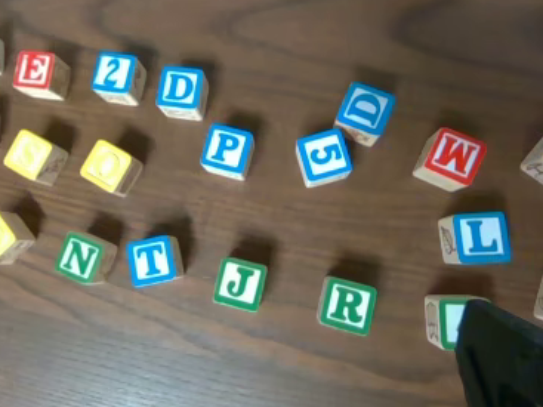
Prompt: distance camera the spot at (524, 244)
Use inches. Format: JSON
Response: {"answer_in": 13.6}

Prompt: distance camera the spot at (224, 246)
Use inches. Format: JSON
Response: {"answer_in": 13.7}

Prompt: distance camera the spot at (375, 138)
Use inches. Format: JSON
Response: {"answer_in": 12.9}

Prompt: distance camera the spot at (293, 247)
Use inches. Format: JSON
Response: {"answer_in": 13.7}

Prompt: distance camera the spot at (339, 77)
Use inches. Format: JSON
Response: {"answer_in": 14.2}

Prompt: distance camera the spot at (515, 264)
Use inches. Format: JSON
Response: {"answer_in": 13.5}

